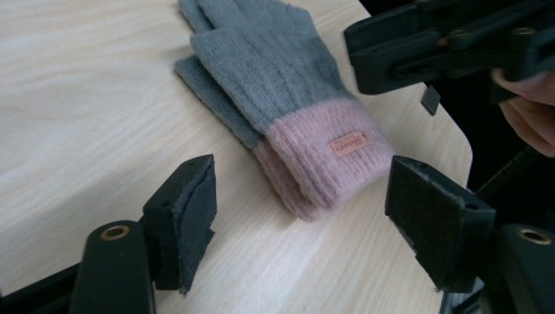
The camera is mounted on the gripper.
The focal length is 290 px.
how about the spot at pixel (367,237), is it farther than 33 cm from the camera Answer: Nope.
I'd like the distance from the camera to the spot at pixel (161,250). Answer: 7 cm.
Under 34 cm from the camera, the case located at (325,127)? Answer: Not visible.
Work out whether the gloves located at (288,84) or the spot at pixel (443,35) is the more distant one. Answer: The gloves located at (288,84).
